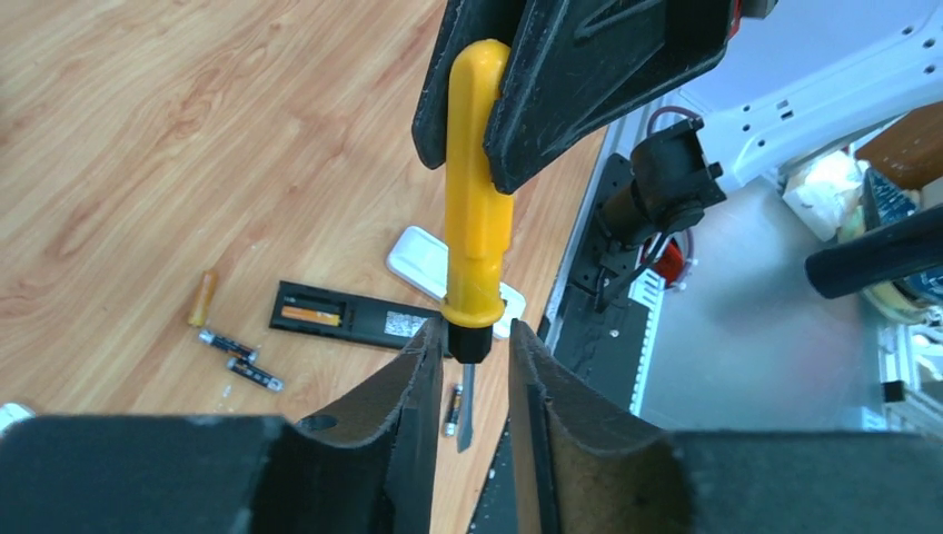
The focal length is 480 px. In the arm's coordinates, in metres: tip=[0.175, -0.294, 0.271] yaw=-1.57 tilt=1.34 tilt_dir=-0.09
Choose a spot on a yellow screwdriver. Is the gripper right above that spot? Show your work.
Yellow screwdriver: at (476, 221)
Going straight down, the gripper lands at: (475, 327)
Gap right in the image ≈ -0.014 m
Gap up in the image ≈ 0.013 m
Image right, in the arm's axes = (cos(yaw), sin(yaw)) = (cos(-1.57), sin(-1.57)) = (0.001, -1.000)
Image up, in the arm's axes = (-sin(yaw), cos(yaw)) = (1.000, 0.001)
Move = gap right * image right + gap up * image up = -0.014 * (0.001, -1.000) + 0.013 * (1.000, 0.001) = (0.013, 0.014) m
Target = tip + move = (0.175, -0.294) + (0.013, 0.014) = (0.188, -0.280) m
Distance to move = sqrt(0.013^2 + 0.014^2) = 0.019 m
Lined up (within 0.02 m)? 0.019 < 0.02, so yes
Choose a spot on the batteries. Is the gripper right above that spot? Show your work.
Batteries: at (255, 376)
Going straight down, the gripper lands at: (475, 327)
Gap right in the image ≈ -0.076 m
Gap up in the image ≈ 0.029 m (as if seen from straight overhead; perspective puts the point's pixel below the landing spot)
Image right, in the arm's axes = (cos(yaw), sin(yaw)) = (cos(-1.57), sin(-1.57)) = (0.001, -1.000)
Image up, in the arm's axes = (-sin(yaw), cos(yaw)) = (1.000, 0.001)
Move = gap right * image right + gap up * image up = -0.076 * (0.001, -1.000) + 0.029 * (1.000, 0.001) = (0.029, 0.076) m
Target = tip + move = (0.175, -0.294) + (0.029, 0.076) = (0.204, -0.218) m
Distance to move = sqrt(0.029^2 + 0.076^2) = 0.081 m
Lined up (within 0.02 m)? 0.081 >= 0.02, so no
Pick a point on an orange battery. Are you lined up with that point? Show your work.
Orange battery: at (200, 299)
Going straight down, the gripper lands at: (475, 327)
Gap right in the image ≈ -0.123 m
Gap up in the image ≈ 0.081 m
Image right, in the arm's axes = (cos(yaw), sin(yaw)) = (cos(-1.57), sin(-1.57)) = (0.001, -1.000)
Image up, in the arm's axes = (-sin(yaw), cos(yaw)) = (1.000, 0.001)
Move = gap right * image right + gap up * image up = -0.123 * (0.001, -1.000) + 0.081 * (1.000, 0.001) = (0.081, 0.123) m
Target = tip + move = (0.175, -0.294) + (0.081, 0.123) = (0.256, -0.171) m
Distance to move = sqrt(0.081^2 + 0.123^2) = 0.147 m
Lined up (within 0.02 m)? 0.147 >= 0.02, so no
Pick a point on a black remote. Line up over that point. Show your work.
Black remote: at (368, 320)
Going straight down, the gripper lands at: (475, 327)
Gap right in the image ≈ 0.000 m
Gap up in the image ≈ 0.080 m
Image right, in the arm's axes = (cos(yaw), sin(yaw)) = (cos(-1.57), sin(-1.57)) = (0.001, -1.000)
Image up, in the arm's axes = (-sin(yaw), cos(yaw)) = (1.000, 0.001)
Move = gap right * image right + gap up * image up = 0.000 * (0.001, -1.000) + 0.080 * (1.000, 0.001) = (0.080, 0.000) m
Target = tip + move = (0.175, -0.294) + (0.080, 0.000) = (0.255, -0.294) m
Distance to move = sqrt(0.080^2 + 0.000^2) = 0.080 m
Lined up before moving (within 0.02 m)? 0.080 >= 0.02, so no
